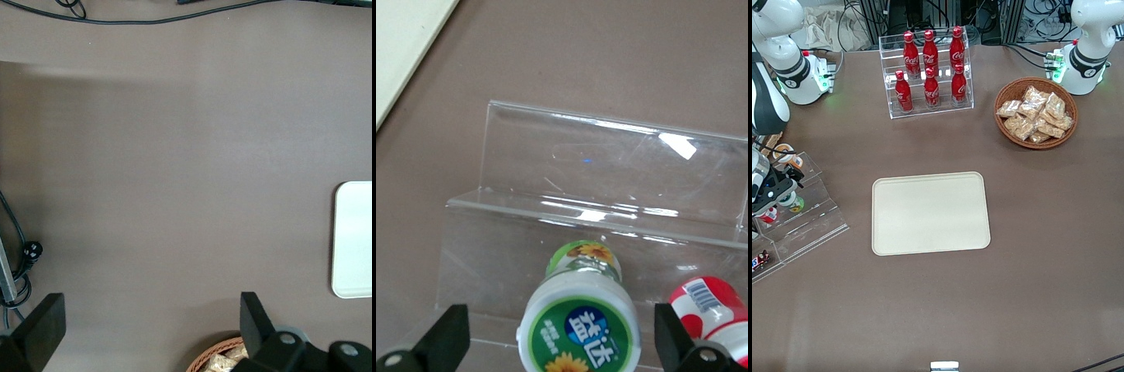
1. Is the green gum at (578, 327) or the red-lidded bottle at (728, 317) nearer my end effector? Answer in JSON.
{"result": "green gum"}
